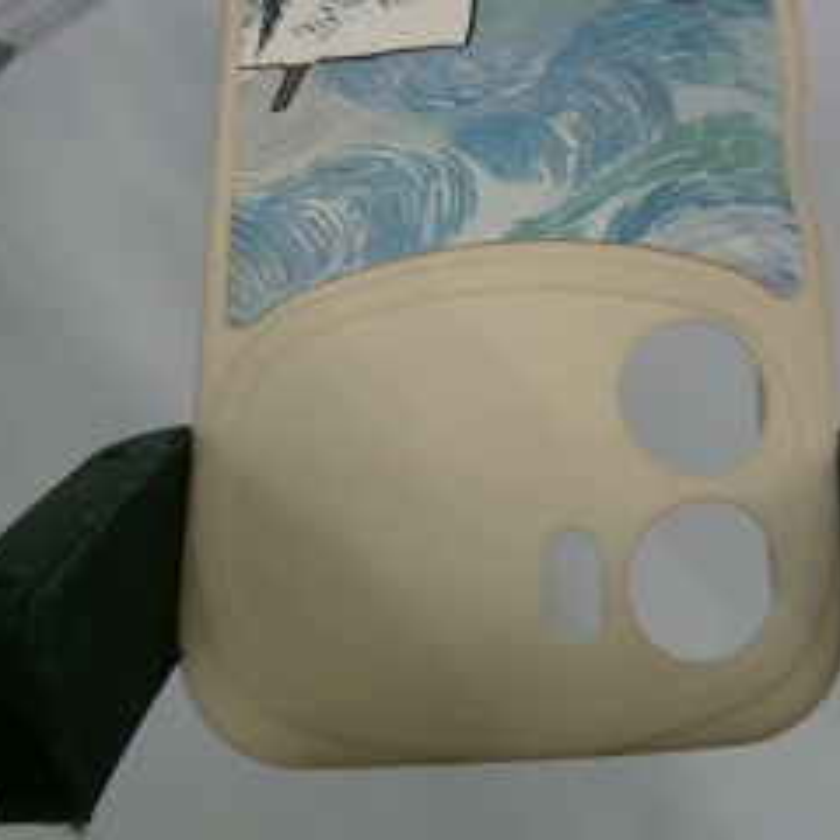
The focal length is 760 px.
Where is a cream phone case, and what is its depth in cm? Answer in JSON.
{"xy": [509, 194], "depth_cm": 8.3}
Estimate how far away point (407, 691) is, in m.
0.081
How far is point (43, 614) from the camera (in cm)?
5.8
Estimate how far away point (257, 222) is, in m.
0.087
